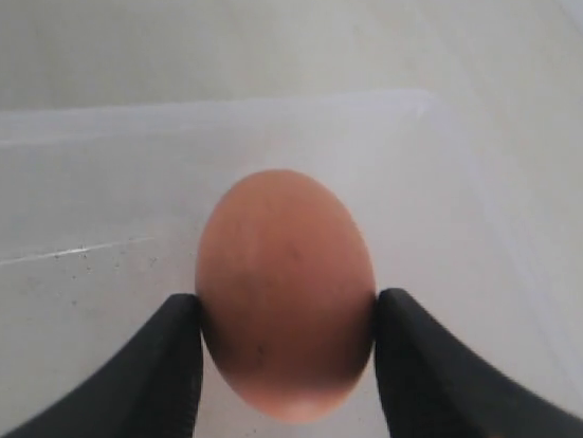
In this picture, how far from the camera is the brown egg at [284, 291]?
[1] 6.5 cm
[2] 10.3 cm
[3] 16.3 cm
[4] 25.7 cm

2

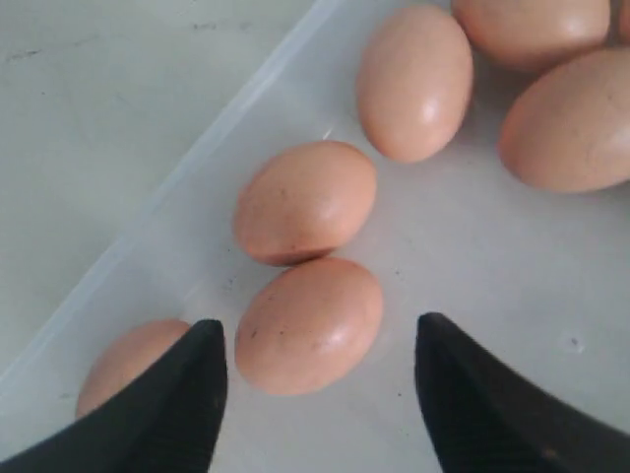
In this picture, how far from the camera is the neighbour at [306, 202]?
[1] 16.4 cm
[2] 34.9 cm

1

